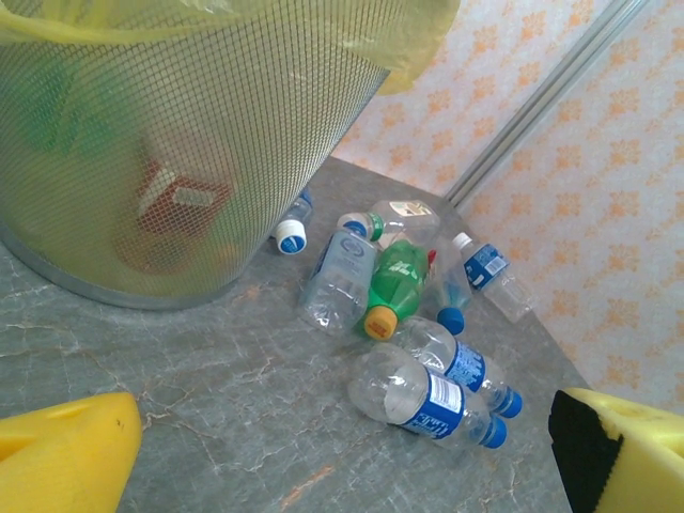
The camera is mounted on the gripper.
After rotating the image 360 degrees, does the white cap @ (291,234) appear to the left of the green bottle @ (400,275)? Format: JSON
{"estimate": "yes"}

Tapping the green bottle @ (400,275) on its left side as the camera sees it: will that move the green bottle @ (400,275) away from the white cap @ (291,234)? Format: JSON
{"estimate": "yes"}

